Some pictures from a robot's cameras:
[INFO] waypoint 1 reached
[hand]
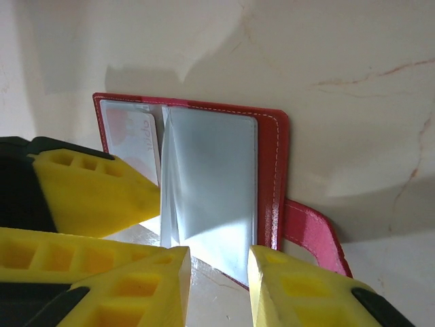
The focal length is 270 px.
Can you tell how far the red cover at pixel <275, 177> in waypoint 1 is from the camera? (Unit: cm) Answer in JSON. {"value_cm": 11.8}
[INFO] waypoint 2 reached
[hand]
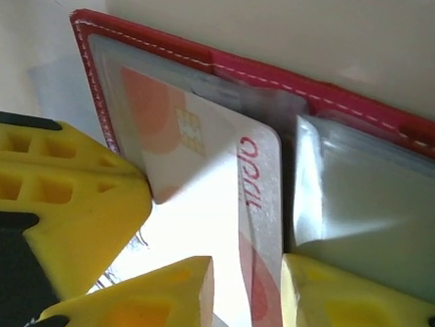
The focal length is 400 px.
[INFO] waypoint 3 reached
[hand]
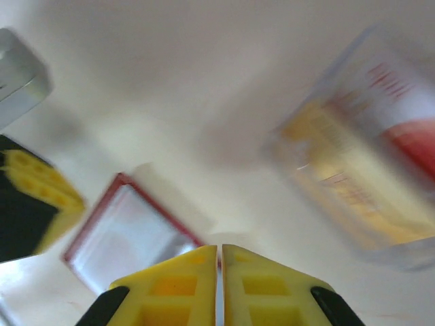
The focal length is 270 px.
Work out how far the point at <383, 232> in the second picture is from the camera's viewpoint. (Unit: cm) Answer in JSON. {"value_cm": 7.0}
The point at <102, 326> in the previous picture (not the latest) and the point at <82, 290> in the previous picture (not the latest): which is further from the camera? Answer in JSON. {"value": "point at <82, 290> in the previous picture (not the latest)"}
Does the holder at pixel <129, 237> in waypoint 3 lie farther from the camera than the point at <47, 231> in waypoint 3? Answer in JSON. {"value": true}
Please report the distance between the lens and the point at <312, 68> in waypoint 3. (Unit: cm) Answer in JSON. {"value_cm": 18.3}
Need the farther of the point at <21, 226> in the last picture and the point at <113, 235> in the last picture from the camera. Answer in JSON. {"value": "point at <113, 235> in the last picture"}
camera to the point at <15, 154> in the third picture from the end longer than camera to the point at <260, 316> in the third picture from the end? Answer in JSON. {"value": true}
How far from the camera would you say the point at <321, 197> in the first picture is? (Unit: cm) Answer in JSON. {"value_cm": 11.1}
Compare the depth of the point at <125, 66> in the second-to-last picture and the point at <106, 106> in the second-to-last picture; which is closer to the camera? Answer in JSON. {"value": "point at <125, 66> in the second-to-last picture"}
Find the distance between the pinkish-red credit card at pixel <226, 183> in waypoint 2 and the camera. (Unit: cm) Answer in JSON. {"value_cm": 9.7}
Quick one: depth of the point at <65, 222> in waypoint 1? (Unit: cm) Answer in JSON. {"value_cm": 13.7}
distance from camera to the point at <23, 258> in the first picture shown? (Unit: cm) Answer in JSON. {"value_cm": 8.5}
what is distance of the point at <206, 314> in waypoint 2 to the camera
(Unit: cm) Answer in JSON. {"value_cm": 8.4}
